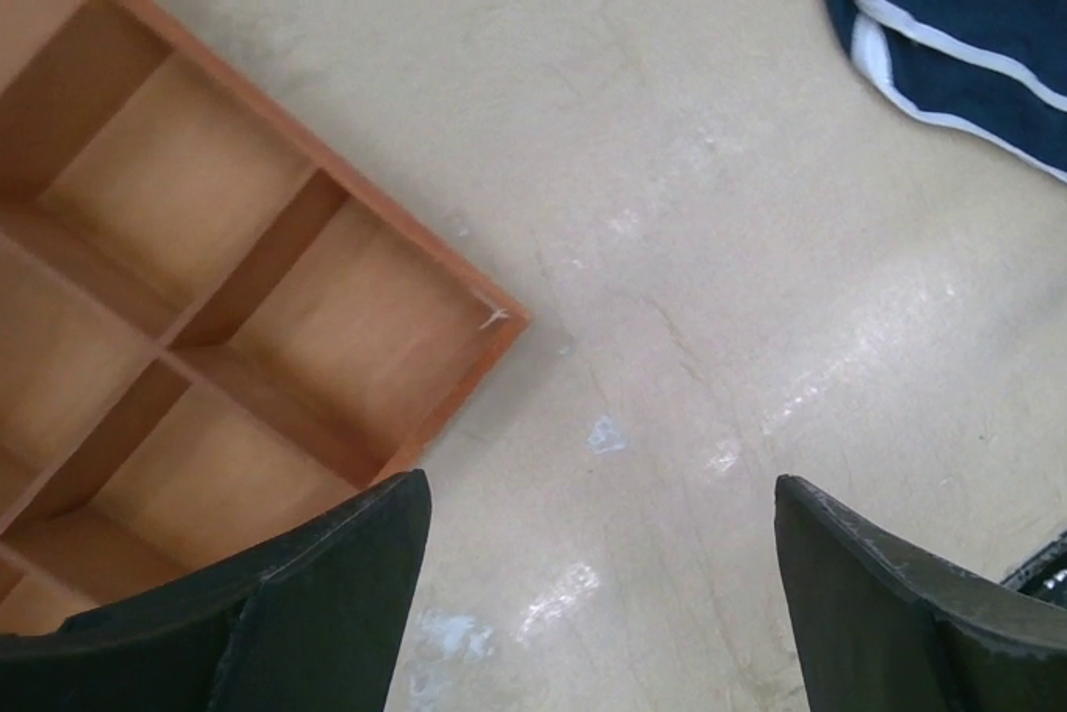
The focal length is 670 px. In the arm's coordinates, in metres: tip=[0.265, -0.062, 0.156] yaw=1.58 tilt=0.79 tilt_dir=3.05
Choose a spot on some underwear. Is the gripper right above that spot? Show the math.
Underwear: at (1055, 78)
Going straight down, the gripper lands at: (579, 414)
Offset right in the image ≈ 0.209 m
Offset up in the image ≈ 0.151 m
Image right, in the arm's axes = (cos(yaw), sin(yaw)) = (cos(1.58), sin(1.58)) = (-0.009, 1.000)
Image up, in the arm's axes = (-sin(yaw), cos(yaw)) = (-1.000, -0.009)
Move = offset right · image right + offset up · image up = 0.209 · (-0.009, 1.000) + 0.151 · (-1.000, -0.009) = (-0.153, 0.208) m
Goal = tip + move = (0.265, -0.062) + (-0.153, 0.208) = (0.112, 0.146) m
Length of the move = √((-0.153)² + 0.208²) = 0.258 m
Lined up (within 0.02 m)? 0.258 ≥ 0.02, so no
